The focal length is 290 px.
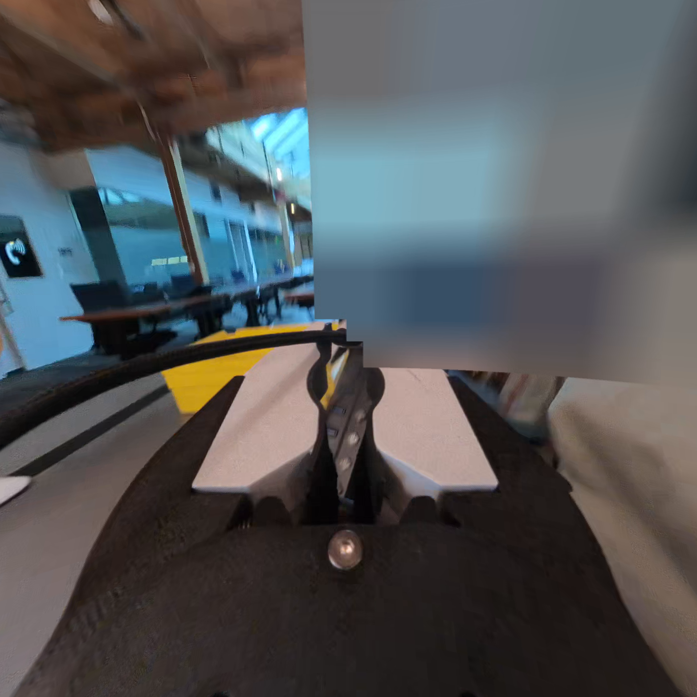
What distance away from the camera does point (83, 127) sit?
4079 mm

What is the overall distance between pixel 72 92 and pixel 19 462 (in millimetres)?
5731

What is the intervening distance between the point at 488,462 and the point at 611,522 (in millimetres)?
196

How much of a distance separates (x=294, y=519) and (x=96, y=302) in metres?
3.256

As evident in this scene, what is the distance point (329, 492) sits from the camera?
0.229 metres

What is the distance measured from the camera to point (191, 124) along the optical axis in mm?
3939

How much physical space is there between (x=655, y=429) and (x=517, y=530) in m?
0.174

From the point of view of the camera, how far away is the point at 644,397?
0.568ft

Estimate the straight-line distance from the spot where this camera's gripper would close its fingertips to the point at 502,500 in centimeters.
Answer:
9.8

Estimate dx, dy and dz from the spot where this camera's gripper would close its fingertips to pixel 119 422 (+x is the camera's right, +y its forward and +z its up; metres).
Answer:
(-0.400, 0.368, -0.138)

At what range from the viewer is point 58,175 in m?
4.352

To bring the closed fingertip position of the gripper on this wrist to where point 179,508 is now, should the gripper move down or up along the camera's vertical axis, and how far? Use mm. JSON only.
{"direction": "down", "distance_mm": 42}

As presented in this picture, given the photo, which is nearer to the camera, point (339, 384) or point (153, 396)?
point (339, 384)

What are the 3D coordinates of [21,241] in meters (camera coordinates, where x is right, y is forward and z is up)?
(-4.361, 3.901, 1.421)

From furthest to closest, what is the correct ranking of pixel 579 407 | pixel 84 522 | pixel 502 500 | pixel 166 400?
1. pixel 166 400
2. pixel 84 522
3. pixel 579 407
4. pixel 502 500

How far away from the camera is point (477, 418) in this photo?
7.9 centimetres

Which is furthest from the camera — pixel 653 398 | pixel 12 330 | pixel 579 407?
pixel 12 330

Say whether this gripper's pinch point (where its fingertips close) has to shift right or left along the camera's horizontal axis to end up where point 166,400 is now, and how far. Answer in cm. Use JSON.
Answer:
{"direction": "left", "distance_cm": 36.0}

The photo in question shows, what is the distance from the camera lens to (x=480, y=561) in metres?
0.048

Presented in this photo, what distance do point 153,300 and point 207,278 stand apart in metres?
2.210

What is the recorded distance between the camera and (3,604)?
0.226 meters

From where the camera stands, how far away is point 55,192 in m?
4.355

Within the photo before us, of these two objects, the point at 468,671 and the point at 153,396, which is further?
the point at 153,396

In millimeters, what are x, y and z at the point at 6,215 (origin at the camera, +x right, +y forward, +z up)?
(-4406, 3770, 1711)

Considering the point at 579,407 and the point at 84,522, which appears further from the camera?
the point at 84,522

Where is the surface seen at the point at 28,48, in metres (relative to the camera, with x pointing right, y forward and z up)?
(-3.398, 3.102, 3.178)

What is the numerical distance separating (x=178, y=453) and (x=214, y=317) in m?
3.792
